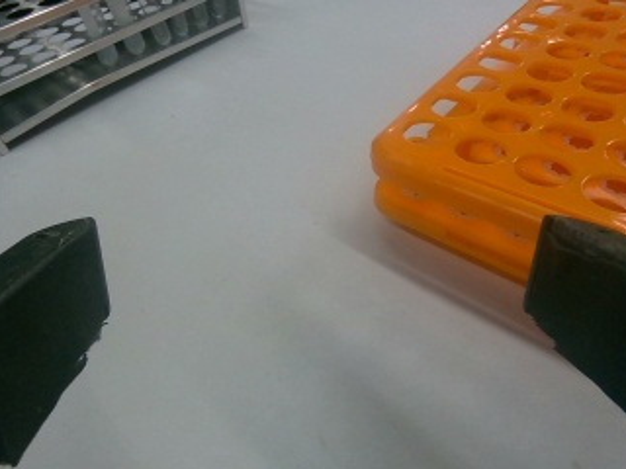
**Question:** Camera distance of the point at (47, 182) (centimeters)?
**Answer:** 26.2 cm

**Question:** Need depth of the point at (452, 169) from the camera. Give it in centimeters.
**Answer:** 15.7 cm

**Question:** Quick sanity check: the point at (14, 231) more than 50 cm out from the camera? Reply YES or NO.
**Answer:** NO

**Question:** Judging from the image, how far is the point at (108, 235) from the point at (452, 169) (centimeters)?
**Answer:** 17.5 cm

